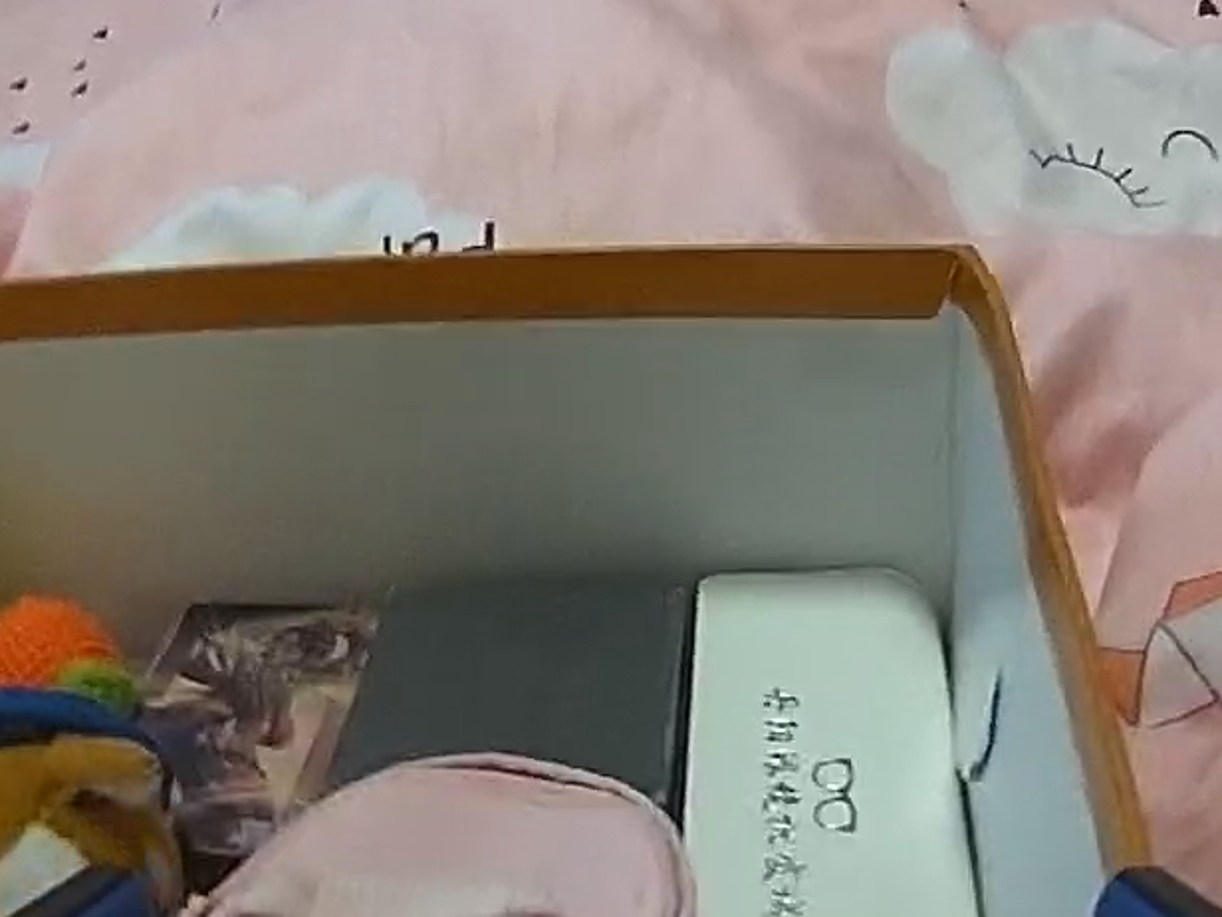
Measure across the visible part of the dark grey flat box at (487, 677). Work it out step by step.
Real span ~ 7.3 cm
Opposite edges: (365, 666), (687, 695)
Span in pixels = sqrt((687 - 365)**2 + (695 - 666)**2) = 323 px
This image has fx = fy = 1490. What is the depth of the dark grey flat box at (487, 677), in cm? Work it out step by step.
Distance = focal length * real span / span in pixels = 1490 * 7.3 / 323 = 33.7 cm
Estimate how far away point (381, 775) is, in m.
0.28
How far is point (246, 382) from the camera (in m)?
0.34
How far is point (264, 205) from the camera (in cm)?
49.4
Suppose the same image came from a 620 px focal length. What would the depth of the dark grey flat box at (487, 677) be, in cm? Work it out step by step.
Distance = focal length * real span / span in pixels = 620 * 7.3 / 323 = 14.0 cm
